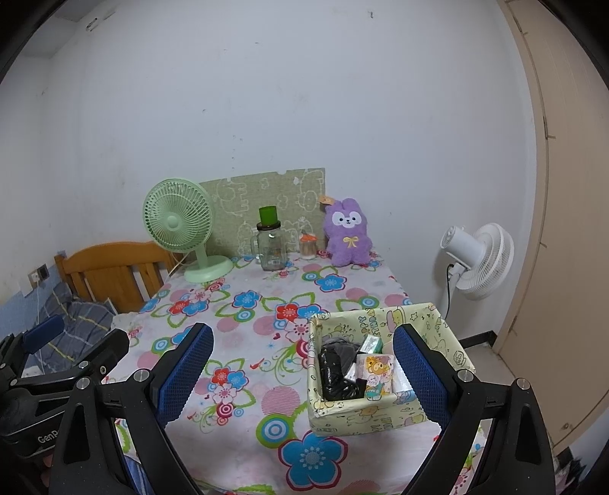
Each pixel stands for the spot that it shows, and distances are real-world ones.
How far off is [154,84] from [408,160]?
0.964 meters

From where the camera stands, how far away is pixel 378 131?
2.147ft

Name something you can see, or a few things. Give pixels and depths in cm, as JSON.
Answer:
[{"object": "yellow box", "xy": [381, 415], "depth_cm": 20.4}]

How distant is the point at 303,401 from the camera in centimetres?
29.7

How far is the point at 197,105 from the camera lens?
0.602 metres

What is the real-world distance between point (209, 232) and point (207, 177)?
0.787 ft

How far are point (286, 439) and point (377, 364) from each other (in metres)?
0.155

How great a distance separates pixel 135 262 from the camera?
0.793 meters

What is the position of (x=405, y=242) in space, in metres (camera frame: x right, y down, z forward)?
(0.379, -0.068, 0.811)

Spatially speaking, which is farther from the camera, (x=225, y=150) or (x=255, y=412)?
(x=225, y=150)

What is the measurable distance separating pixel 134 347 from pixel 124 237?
615mm

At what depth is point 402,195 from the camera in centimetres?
74.1

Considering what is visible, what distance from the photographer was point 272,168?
2.326 feet

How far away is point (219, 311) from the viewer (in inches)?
20.53

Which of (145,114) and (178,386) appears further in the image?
(145,114)

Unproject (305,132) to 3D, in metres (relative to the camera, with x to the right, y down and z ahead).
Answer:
(0.010, -0.404, 0.661)

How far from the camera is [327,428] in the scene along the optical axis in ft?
0.696

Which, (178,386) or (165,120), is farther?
(165,120)
